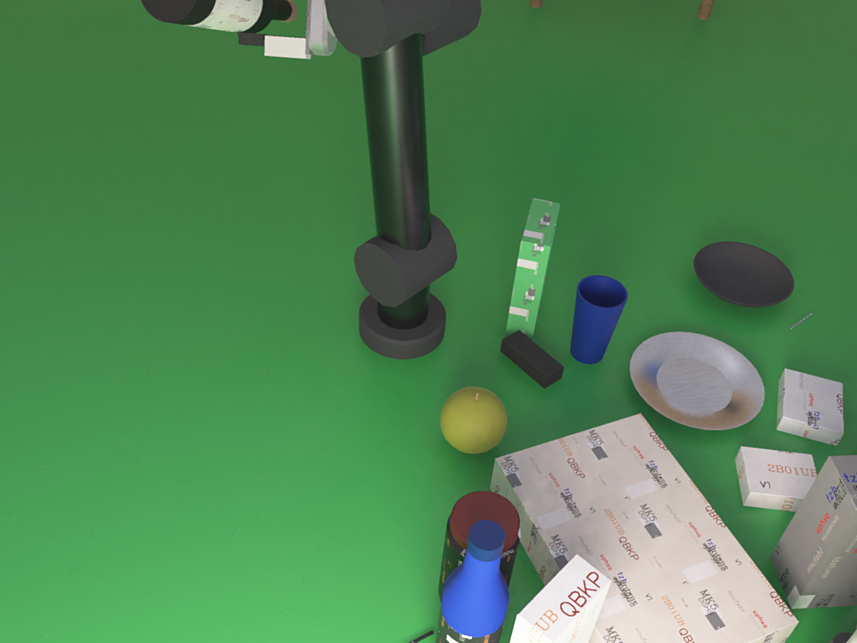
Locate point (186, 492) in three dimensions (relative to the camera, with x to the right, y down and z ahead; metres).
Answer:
(-0.277, 0.195, 1.037)

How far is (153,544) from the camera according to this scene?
0.986 metres

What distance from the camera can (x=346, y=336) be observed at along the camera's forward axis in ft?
4.058

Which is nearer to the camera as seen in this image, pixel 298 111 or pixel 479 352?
pixel 479 352

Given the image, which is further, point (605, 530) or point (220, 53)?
point (220, 53)

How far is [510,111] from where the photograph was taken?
66.79 inches

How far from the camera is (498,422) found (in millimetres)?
1064

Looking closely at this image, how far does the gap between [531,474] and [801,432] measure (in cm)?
38.4

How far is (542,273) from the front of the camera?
1164 millimetres

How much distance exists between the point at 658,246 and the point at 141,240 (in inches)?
31.28

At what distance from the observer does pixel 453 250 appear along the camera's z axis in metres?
1.158

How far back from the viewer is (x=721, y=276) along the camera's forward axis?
1.375 meters

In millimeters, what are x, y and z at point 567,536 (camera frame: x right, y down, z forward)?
(147, 227, 957)

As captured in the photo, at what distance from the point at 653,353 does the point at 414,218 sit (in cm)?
39.1

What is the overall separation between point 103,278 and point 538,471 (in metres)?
0.686

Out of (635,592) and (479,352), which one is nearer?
(635,592)

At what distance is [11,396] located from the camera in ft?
3.687
